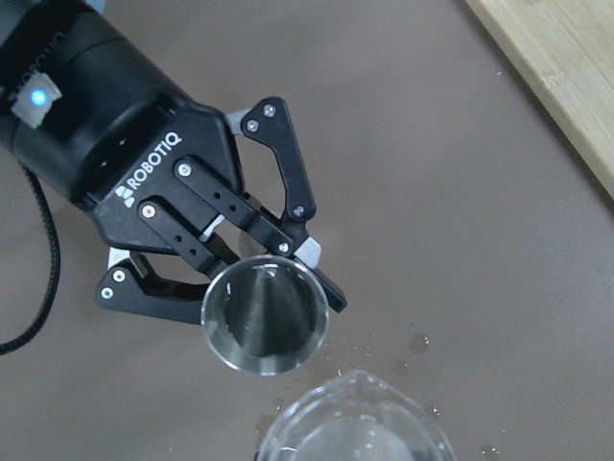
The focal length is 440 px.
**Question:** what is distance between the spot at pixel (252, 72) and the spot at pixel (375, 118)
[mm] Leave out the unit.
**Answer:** 120

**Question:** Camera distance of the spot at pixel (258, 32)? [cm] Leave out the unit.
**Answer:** 41.0

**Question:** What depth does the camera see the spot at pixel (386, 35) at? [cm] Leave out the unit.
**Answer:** 39.1

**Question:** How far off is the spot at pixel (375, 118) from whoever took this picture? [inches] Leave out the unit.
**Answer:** 14.9

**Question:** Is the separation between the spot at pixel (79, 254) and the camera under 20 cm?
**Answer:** Nope.

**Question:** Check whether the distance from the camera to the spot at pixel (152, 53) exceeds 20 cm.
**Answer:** Yep.

